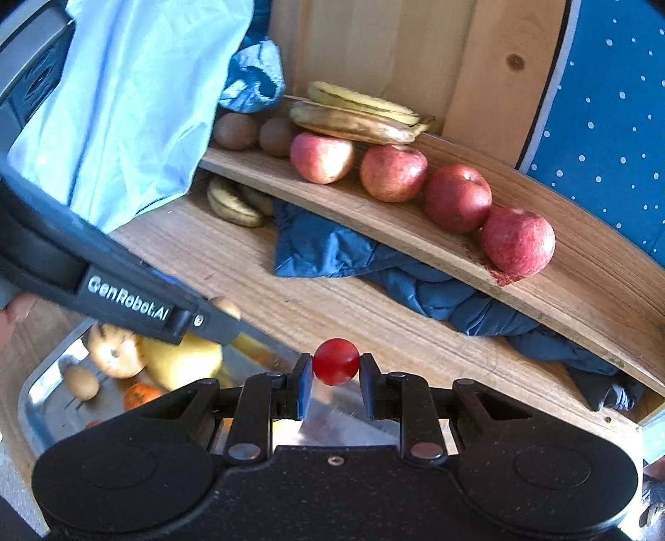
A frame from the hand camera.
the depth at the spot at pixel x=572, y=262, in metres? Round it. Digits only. 0.28
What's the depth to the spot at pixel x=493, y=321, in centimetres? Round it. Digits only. 27
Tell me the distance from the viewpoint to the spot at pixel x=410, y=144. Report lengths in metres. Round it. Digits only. 0.31
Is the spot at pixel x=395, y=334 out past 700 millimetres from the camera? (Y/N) N
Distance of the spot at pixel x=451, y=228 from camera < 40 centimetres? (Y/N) Y
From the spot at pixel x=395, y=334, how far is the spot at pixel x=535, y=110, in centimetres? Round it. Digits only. 27
